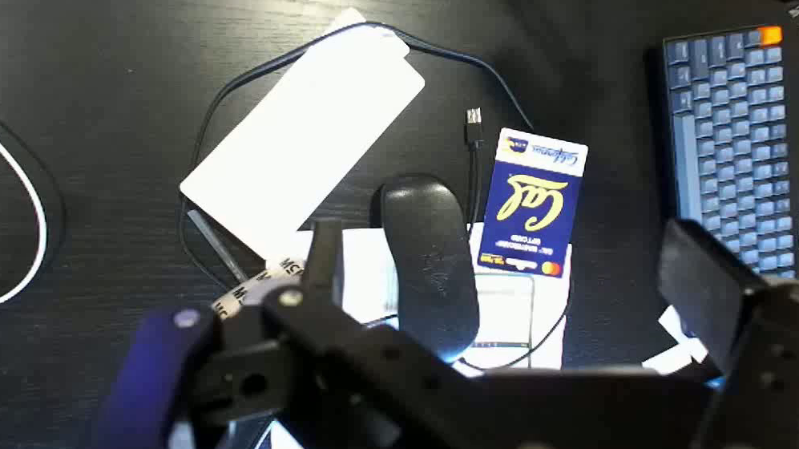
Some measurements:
How long is the box at pixel (304,135), measured along its longest visible side in mm? Digits only. 219
Give me the width of the box at pixel (304,135), please. Report lengths in mm. Digits only. 95
